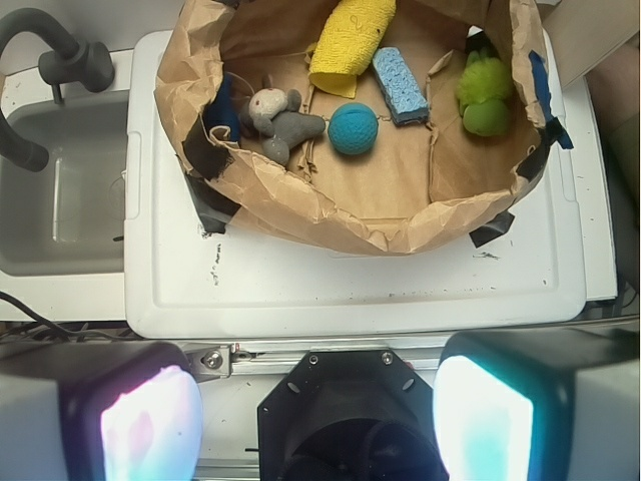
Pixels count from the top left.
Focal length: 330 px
I'm wondering how far the sink at pixel (61, 191) is from point (417, 30). Answer: roughly 44.2 cm
Need the farther of the paper bag at pixel (299, 199) and the sink at pixel (61, 191) from the camera. Answer: the sink
Depth estimate for point (417, 30), please. Answer: roughly 29.6 cm
is the camera less than 16 cm away from point (142, 326)
Answer yes or no. Answer: no
